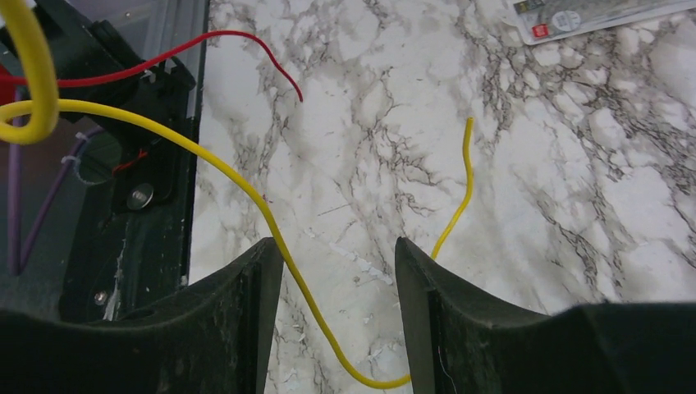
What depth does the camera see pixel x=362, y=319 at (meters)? It's about 0.257 m away.
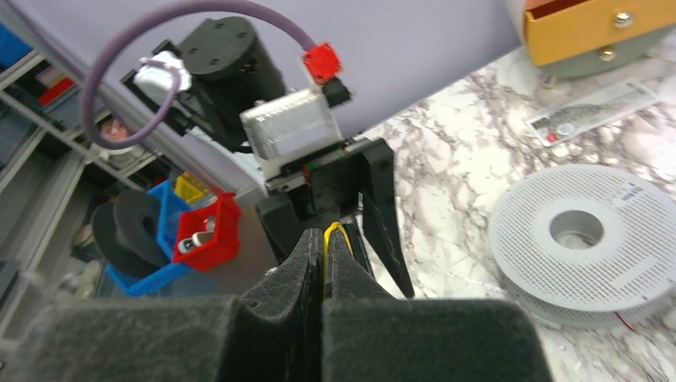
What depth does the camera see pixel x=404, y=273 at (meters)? It's about 0.263 m away.
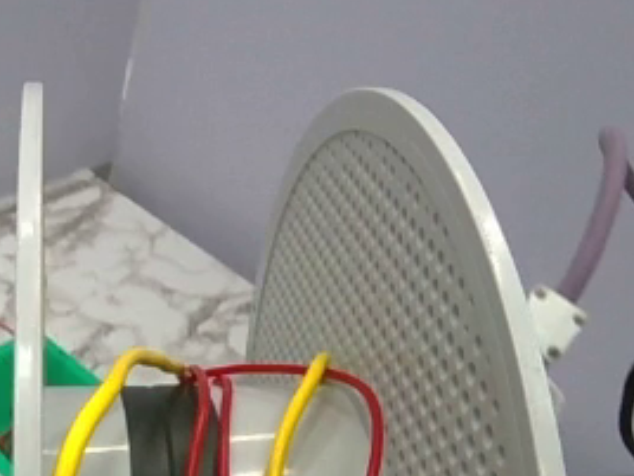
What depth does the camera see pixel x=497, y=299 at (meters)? It's about 0.141 m away.
